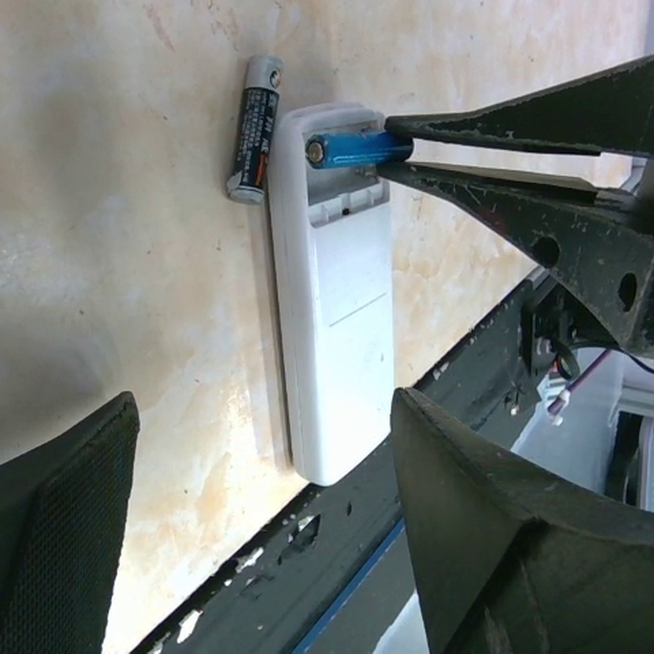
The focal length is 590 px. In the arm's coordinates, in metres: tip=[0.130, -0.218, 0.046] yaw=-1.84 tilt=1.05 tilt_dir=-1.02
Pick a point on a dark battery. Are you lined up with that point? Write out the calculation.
Dark battery: pixel (265, 67)
Spot straight below the gripper: (174, 378)
Offset right in the picture ≈ 0.027 m
Offset up in the picture ≈ 0.089 m
Picture right, in the arm's axes = (cos(yaw), sin(yaw)) = (cos(-1.84), sin(-1.84)) = (-0.266, -0.964)
Picture up, in the arm's axes = (-sin(yaw), cos(yaw)) = (0.964, -0.266)
Move = offset right × picture right + offset up × picture up = 0.027 × (-0.266, -0.964) + 0.089 × (0.964, -0.266) = (0.079, -0.050) m
New position = tip + move = (0.130, -0.218) + (0.079, -0.050) = (0.209, -0.268) m
Distance to move = √(0.079² + (-0.050)²) = 0.093 m
Lined up (within 0.02 m)? 0.093 ≥ 0.02, so no
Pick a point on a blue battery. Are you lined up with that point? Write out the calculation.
Blue battery: pixel (337, 150)
Spot straight below the gripper: (174, 378)
Offset right in the picture ≈ 0.048 m
Offset up in the picture ≈ 0.067 m
Picture right, in the arm's axes = (cos(yaw), sin(yaw)) = (cos(-1.84), sin(-1.84)) = (-0.266, -0.964)
Picture up, in the arm's axes = (-sin(yaw), cos(yaw)) = (0.964, -0.266)
Move = offset right × picture right + offset up × picture up = 0.048 × (-0.266, -0.964) + 0.067 × (0.964, -0.266) = (0.052, -0.064) m
New position = tip + move = (0.130, -0.218) + (0.052, -0.064) = (0.182, -0.282) m
Distance to move = √(0.052² + (-0.064)²) = 0.082 m
Lined up (within 0.02 m)? 0.082 ≥ 0.02, so no
